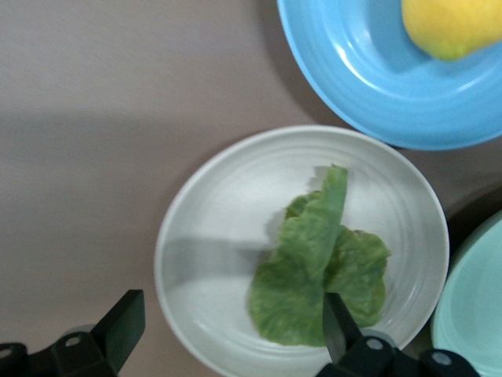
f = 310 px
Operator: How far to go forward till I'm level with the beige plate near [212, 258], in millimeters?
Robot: 56 millimeters
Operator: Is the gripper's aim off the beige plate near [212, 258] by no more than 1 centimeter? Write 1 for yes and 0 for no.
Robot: 0
